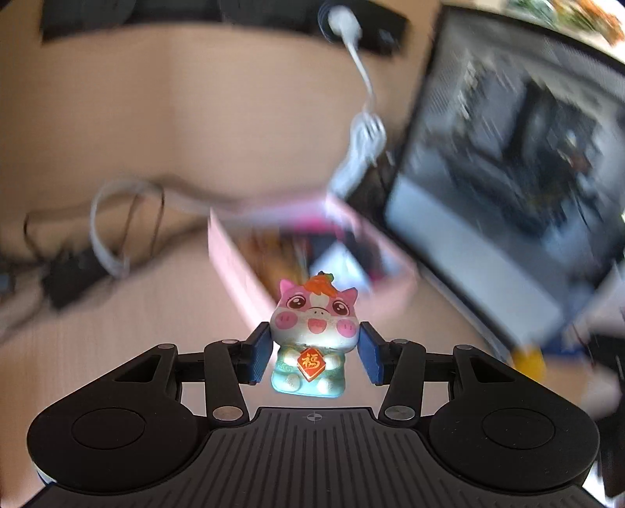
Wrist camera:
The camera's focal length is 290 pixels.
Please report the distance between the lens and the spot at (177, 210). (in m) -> 0.381 meters
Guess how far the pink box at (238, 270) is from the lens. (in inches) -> 11.7 inches
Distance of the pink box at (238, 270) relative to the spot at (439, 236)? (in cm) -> 28.4 centimeters
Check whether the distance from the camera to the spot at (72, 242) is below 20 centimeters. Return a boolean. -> false
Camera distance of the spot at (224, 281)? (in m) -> 0.352 meters
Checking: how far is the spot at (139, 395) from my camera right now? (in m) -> 0.062 meters
